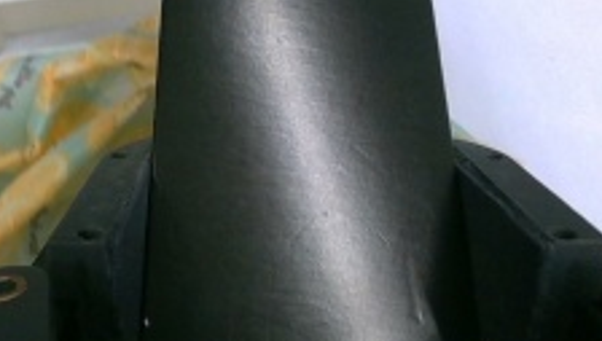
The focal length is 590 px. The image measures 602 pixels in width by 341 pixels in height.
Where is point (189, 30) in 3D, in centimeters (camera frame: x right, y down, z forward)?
(-2.0, -2.5, 10.1)

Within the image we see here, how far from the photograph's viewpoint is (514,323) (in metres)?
0.08

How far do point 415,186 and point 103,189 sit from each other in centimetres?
4.7

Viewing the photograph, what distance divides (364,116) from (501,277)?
0.03m

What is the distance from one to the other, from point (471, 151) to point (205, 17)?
0.05m

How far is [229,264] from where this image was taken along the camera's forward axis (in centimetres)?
8.6

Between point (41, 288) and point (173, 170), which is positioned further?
point (173, 170)

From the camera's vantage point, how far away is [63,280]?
69mm

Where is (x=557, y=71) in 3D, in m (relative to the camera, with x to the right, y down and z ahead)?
(0.144, -0.056, 0.339)

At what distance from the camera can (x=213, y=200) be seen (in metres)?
0.09

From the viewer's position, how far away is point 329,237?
89 mm

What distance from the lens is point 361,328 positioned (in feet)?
0.28

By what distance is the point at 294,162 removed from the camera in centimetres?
9.2

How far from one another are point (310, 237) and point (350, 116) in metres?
0.02

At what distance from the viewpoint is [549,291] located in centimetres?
7.4

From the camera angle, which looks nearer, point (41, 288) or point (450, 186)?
point (41, 288)

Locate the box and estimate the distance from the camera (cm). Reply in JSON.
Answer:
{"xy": [288, 92], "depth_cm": 9.6}

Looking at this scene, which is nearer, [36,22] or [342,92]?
[342,92]
